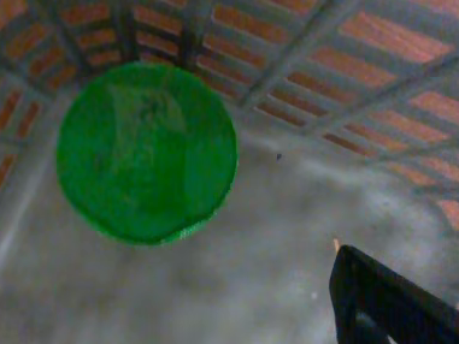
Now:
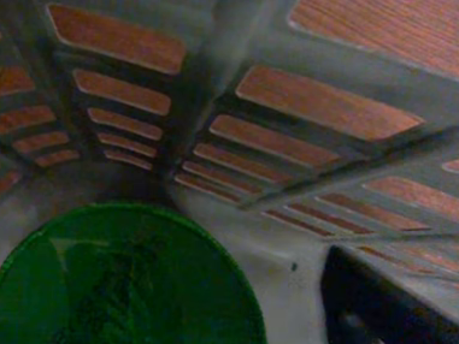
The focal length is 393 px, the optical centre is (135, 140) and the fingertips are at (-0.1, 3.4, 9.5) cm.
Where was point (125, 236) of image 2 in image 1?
[154, 84]
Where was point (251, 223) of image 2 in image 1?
[248, 119]
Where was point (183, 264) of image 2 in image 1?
[194, 98]
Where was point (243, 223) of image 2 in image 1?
[242, 119]
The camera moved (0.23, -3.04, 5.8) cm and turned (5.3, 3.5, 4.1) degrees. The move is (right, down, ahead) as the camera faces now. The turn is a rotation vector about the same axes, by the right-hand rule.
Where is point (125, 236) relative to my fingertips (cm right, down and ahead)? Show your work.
Same point in image 1: (154, 84)
Lens distortion: small
With the camera's turn undone = (154, 84) rotated by (-5.3, -3.5, -4.1) degrees = (127, 120)
Shift in y = 120 - 236 = -116 px
Pixels from centre = 120 - 140 = -20 px
Depth = (focal length × move down - pixels from centre × move ahead) / shift = (393 × (-3.04) - (-20) × 5.8) / (-116) = (-1194.72 - (-116)) / (-116) = -1078.72 / (-116) = 9.3 cm
Right of the camera = (x - centre x) × depth / focal length = (125 - 135) × 9.3 / 393 = -0.2 cm
Down from the camera = (y - centre y) × depth / focal length = (236 - 140) × 9.3 / 393 = 2.3 cm
From the fingertips = (right, down, depth) - fingertips = (-0.2, 2.3, 9.3) - (-0.1, 3.4, 9.5) = (-0.1, -1.1, -0.2) cm
Is that point where the fingertips would close? maybe
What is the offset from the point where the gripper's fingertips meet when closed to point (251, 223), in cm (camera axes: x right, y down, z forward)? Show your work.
Same point in image 1: (248, 119)
Lens distortion: small
With the camera's turn undone = (248, 119) rotated by (-5.3, -3.5, -4.1) degrees = (222, 148)
Shift in y = 148 - 223 = -75 px
Pixels from centre = 148 - 140 = 8 px
Depth = (focal length × move down - pixels from centre × move ahead) / shift = (393 × (-3.04) - 8 × 5.8) / (-75) = (-1194.72 - 46.4) / (-75) = -1241.12 / (-75) = 16.5 cm
Right of the camera = (x - centre x) × depth / focal length = (251 - 135) × 16.5 / 393 = 4.9 cm
Down from the camera = (y - centre y) × depth / focal length = (223 - 140) × 16.5 / 393 = 3.5 cm
From the fingertips = (right, down, depth) - fingertips = (4.9, 3.5, 16.5) - (-0.1, 3.4, 9.5) = (5.0, 0.1, 7.0) cm
Is that point where the fingertips would close? no
